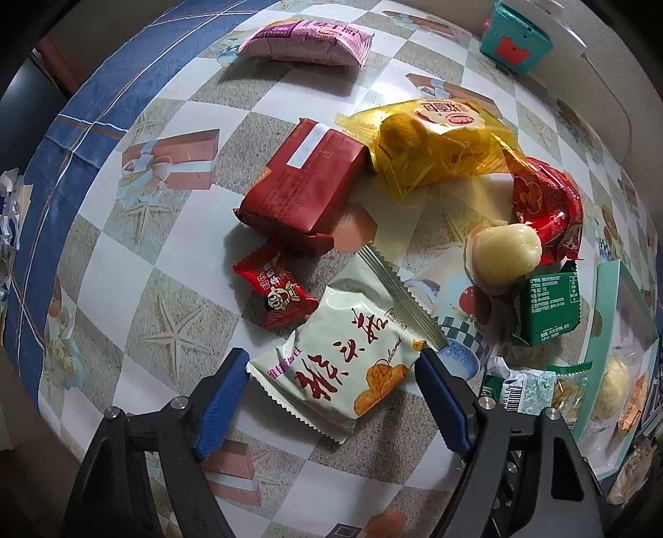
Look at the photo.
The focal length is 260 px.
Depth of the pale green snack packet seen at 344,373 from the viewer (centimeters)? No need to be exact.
Roughly 10 centimeters
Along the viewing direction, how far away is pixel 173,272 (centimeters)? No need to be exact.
Roughly 13 centimeters
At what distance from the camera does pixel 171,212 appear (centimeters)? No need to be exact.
Roughly 13 centimeters
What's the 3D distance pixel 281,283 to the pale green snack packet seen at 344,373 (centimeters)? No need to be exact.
Roughly 5 centimeters
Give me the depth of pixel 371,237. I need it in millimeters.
Roughly 135 millimeters
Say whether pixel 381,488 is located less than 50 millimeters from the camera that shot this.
No
